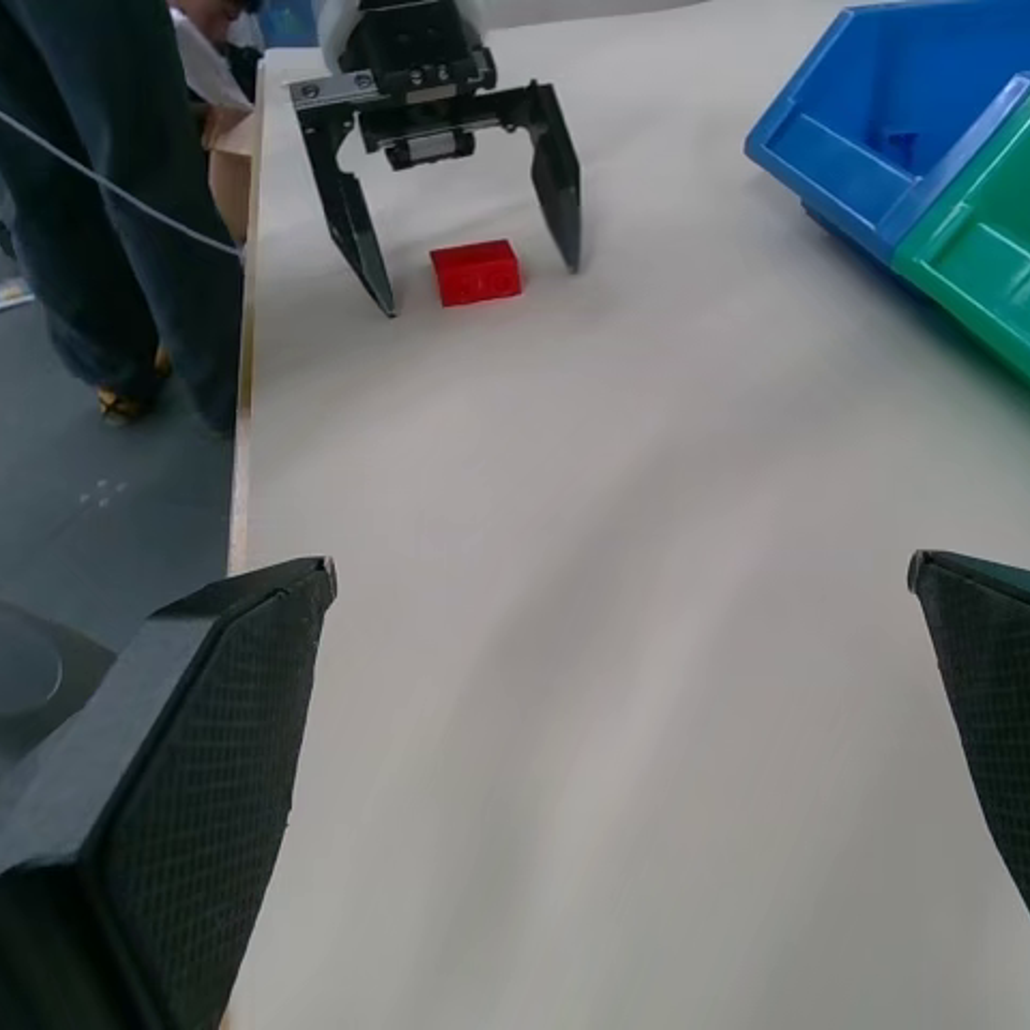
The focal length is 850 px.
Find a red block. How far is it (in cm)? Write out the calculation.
Position in the image: (477, 273)
Opposite edges: (438, 280), (518, 264)
Size in pixels = √((518 - 438)² + (280 - 264)²) = 82 px
Real size ≈ 3.2 cm
Depth = focal length × real size / size in pixels = 850 × 3.2 / 82 = 33.2 cm
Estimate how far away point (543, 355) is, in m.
0.322
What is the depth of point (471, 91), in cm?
32.1
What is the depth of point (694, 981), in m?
0.154
